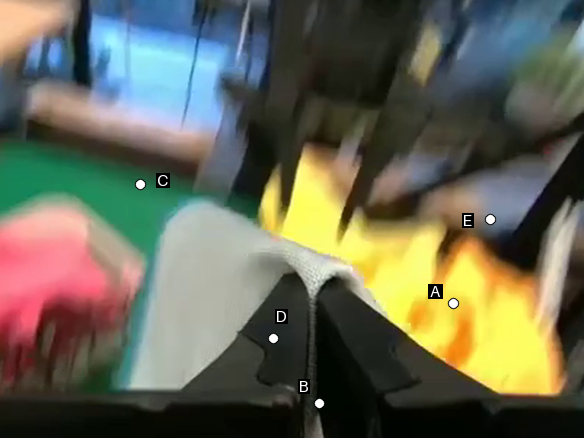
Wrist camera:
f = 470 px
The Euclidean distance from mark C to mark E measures 50.9 cm.
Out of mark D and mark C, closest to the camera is mark D.
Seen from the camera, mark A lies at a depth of 50.4 cm.
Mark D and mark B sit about 2.6 cm from each other.
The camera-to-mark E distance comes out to 72.5 cm.
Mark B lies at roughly 9.1 cm from the camera.
